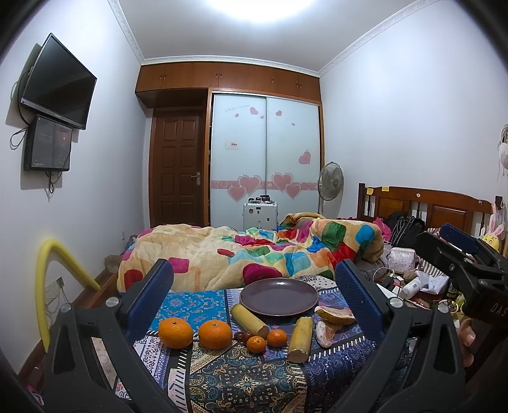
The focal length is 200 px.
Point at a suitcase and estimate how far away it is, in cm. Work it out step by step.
Position in the image: (260, 216)
Edge pixels: (242, 216), (276, 215)
Apparent size = √((276 - 242)² + (216 - 215)²) = 34 px
Real size ≈ 35.4 cm
Depth = focal length × real size / apparent size = 200 × 35.4 / 34 = 208.2 cm
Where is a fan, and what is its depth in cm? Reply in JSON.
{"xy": [331, 184], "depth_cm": 199.0}
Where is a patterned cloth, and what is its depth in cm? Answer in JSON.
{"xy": [241, 372], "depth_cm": 22.1}
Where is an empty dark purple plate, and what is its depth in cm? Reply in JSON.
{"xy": [278, 296], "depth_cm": 46.3}
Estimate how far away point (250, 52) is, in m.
1.94
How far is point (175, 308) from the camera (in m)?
0.40
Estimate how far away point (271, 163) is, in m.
2.38
